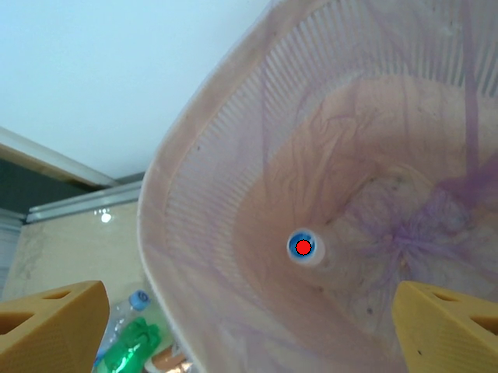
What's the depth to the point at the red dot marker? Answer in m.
0.272 meters.

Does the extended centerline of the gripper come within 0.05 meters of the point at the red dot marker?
No.

